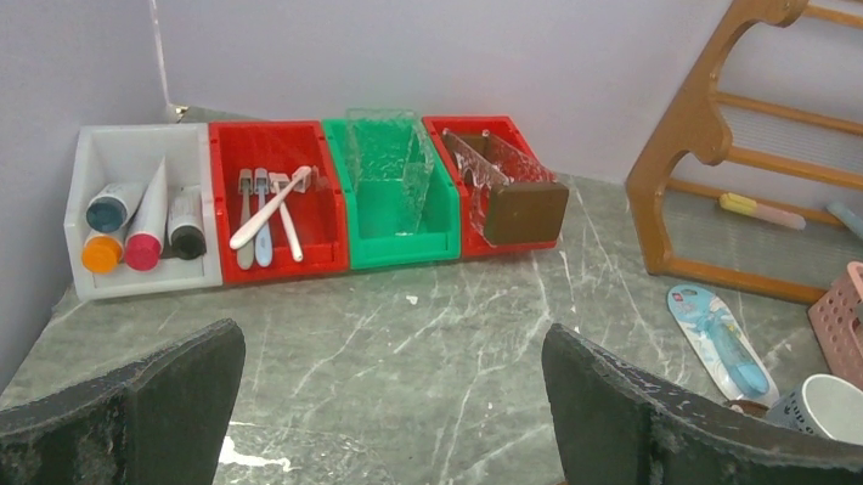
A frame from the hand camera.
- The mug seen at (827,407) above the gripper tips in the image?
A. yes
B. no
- B. no
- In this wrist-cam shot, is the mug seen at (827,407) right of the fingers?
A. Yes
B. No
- A. Yes
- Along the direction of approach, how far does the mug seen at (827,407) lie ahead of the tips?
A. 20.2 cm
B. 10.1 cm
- B. 10.1 cm
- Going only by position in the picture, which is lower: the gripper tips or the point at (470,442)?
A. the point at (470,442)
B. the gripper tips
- A. the point at (470,442)
